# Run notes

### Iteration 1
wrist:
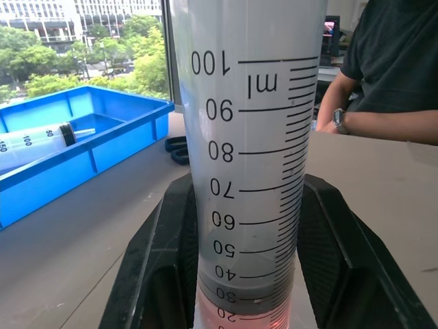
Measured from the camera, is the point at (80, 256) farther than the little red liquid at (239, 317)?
Yep.

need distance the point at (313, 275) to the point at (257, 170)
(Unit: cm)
About 3.4 cm.


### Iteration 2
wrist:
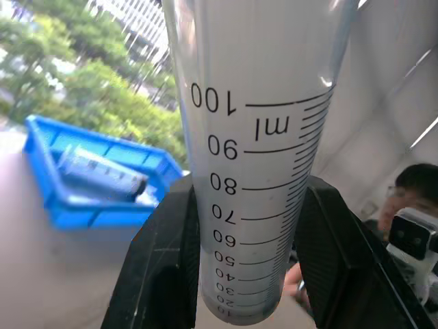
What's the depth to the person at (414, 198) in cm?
About 84.4 cm.

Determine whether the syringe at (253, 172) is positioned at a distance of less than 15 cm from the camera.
Yep.

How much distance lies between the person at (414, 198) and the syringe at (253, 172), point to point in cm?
About 99.6 cm.

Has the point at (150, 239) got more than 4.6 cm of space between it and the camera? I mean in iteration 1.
Yep.

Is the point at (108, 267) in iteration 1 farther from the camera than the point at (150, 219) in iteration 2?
Yep.

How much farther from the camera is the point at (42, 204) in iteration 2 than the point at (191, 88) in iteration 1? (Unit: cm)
39.0 cm.

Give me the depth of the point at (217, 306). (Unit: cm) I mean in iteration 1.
About 8.5 cm.

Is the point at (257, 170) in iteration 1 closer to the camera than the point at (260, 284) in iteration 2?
Yep.

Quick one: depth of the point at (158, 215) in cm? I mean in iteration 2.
About 6.7 cm.

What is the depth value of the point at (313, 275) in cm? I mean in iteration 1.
About 7.2 cm.

